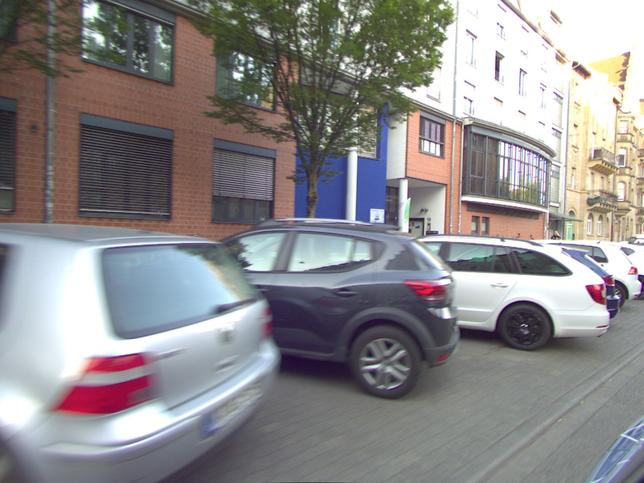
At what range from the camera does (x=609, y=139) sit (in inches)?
1572

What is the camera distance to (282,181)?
46.1ft

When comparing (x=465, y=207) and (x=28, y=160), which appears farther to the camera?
(x=465, y=207)

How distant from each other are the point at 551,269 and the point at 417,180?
15.5 m

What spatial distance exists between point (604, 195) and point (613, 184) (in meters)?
9.55

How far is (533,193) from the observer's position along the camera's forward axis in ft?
85.8

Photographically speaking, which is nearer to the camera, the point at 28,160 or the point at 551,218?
the point at 28,160

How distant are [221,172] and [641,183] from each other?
2306 inches

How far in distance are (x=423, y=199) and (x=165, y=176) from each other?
15.2 m

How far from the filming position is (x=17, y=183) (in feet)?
29.6

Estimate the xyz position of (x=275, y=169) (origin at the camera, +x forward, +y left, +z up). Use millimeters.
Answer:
(13829, 1607, 2395)

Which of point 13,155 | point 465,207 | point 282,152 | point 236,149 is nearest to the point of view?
point 13,155

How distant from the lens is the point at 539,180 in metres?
27.0

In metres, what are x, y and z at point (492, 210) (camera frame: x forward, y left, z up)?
(24.75, -10.43, 1.85)

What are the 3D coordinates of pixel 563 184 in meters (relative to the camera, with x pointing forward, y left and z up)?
(33.58, -20.02, 4.57)

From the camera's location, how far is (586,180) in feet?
119

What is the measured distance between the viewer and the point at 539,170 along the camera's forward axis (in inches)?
1062

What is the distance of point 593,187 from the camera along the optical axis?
121 feet

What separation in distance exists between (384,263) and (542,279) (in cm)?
292

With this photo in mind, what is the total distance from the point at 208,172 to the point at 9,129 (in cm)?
490

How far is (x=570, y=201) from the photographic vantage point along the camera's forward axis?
112 ft

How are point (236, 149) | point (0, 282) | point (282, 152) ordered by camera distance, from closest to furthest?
point (0, 282) → point (236, 149) → point (282, 152)

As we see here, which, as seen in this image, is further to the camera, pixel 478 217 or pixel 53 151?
pixel 478 217
